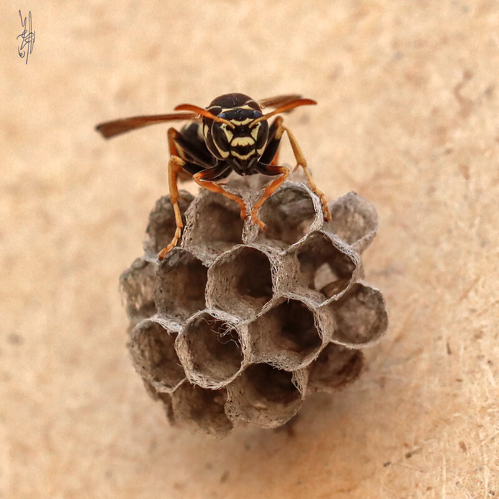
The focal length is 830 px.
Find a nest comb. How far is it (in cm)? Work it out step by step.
Pixel: (251, 306)
Opposite edges: (140, 375), (376, 227)
Size in pixels = √((376 - 140)² + (375 - 227)²) = 279 px
Real size ≈ 2.1 cm
Distance = focal length · real size / size in pixels = 830 · 2.1 / 279 = 6.2 cm
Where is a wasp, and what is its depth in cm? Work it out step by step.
Pixel: (225, 147)
Opposite edges: (96, 128), (300, 149)
Size in pixels = √((300 - 96)² + (149 - 128)²) = 205 px
Real size ≈ 1.5 cm
Distance = focal length · real size / size in pixels = 830 · 1.5 / 205 = 6.1 cm
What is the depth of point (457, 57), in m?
0.07
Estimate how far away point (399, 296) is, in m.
0.07
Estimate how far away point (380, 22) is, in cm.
7.6
